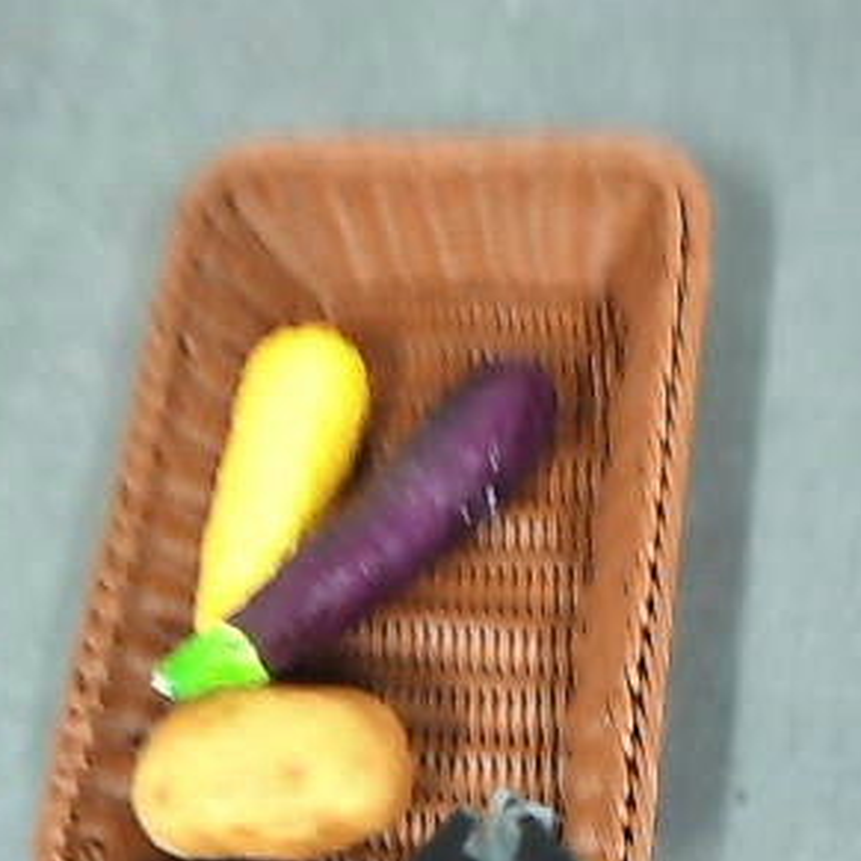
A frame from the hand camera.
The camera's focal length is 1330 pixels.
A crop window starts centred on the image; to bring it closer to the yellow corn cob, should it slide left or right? left
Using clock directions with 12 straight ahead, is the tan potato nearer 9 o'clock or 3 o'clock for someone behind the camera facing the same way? 9 o'clock
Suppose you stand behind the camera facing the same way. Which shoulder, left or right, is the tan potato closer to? left
